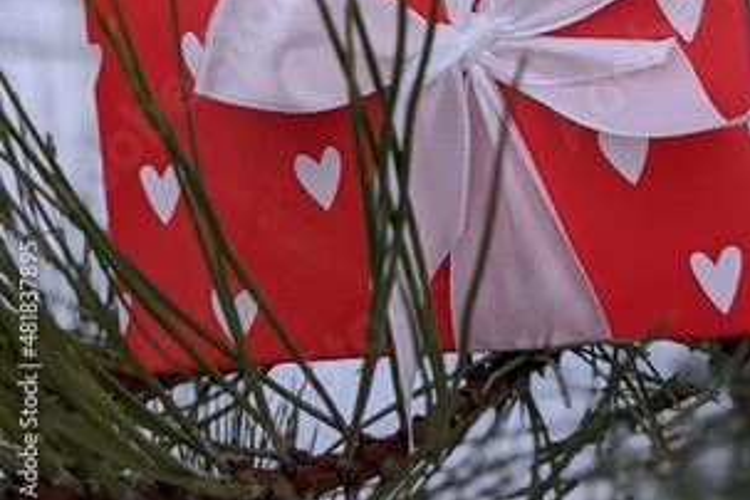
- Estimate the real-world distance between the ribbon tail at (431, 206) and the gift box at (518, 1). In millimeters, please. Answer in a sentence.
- Going straight from the ribbon tail at (431, 206) to the gift box at (518, 1) covers 40 millimetres.
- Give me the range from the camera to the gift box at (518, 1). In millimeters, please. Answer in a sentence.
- In this image, the depth of the gift box at (518, 1) is roughly 482 millimetres.
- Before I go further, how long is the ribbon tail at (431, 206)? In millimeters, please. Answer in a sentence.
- End to end, the ribbon tail at (431, 206) spans about 61 millimetres.
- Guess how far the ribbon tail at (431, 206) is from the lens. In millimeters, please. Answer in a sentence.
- Seen from the camera, the ribbon tail at (431, 206) lies at a depth of 474 millimetres.
